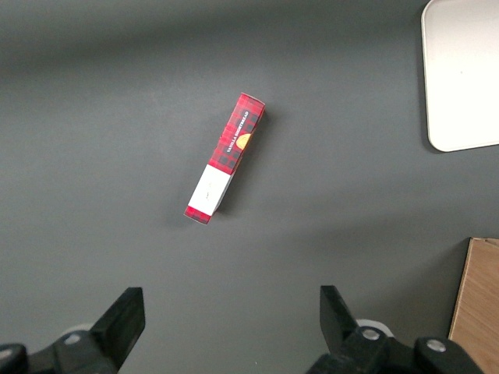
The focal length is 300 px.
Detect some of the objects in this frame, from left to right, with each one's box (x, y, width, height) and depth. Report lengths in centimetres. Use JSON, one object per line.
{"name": "red plaid box", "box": [185, 94, 80, 130], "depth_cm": 47.6}
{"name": "white tray", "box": [422, 0, 77, 152], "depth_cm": 49.7}

